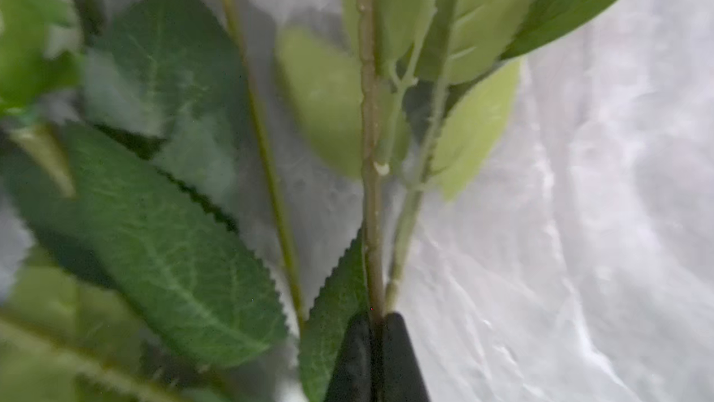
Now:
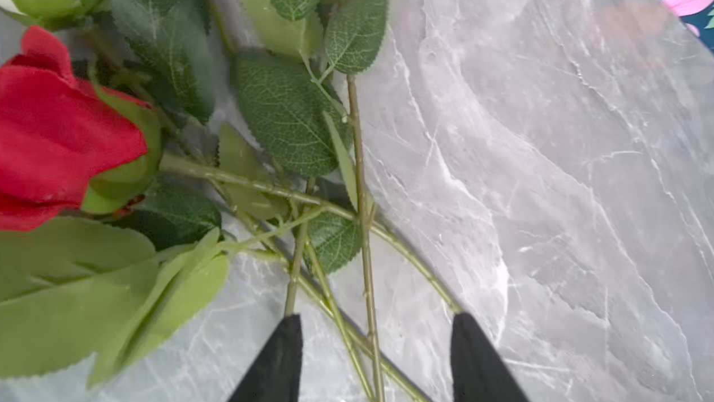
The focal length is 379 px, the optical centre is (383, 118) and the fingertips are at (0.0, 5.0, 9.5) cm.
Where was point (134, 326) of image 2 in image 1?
out of view
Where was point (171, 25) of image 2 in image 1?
[181, 144]
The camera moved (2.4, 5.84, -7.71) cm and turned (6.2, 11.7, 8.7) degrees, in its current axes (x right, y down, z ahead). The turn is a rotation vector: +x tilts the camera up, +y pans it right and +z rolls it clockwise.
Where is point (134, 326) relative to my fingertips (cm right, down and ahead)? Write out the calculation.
Same point in image 1: out of view, so can't triangulate
Depth by eye ≈ 13.6 cm
Right of the camera ≈ -8.9 cm
Down from the camera ≈ 7.0 cm
Offset = (right, down, depth) − fingertips = (-8.9, 7.0, 13.6) − (0.0, 5.0, 9.5) = (-8.9, 2.0, 4.1) cm
If I closed now, would that point be between the fingertips? no
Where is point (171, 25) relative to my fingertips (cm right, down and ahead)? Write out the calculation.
Same point in image 1: (181, 144)
Lens distortion: small
Without the rotation = (181, 144) rotated by (-6.2, -11.7, -8.7) degrees = (74, 235)
Parallax in y = 235 − 25 = 210 px
Pixels from centre = 235 − 118 = 117 px
Depth = (focal length × move down − pixels from centre × move ahead) ÷ parallax = (379 × 5.84 − 117 × (-7.71)) ÷ 210 = (2213.36 − (-902.07)) ÷ 210 = 3115.43 ÷ 210 = 14.8 cm
Right of the camera ≈ -8.3 cm
Down from the camera ≈ -3.4 cm
Offset = (right, down, depth) − fingertips = (-8.3, -3.4, 14.8) − (0.0, 5.0, 9.5) = (-8.3, -8.4, 5.3) cm
If I closed now, would that point be between the fingertips? no
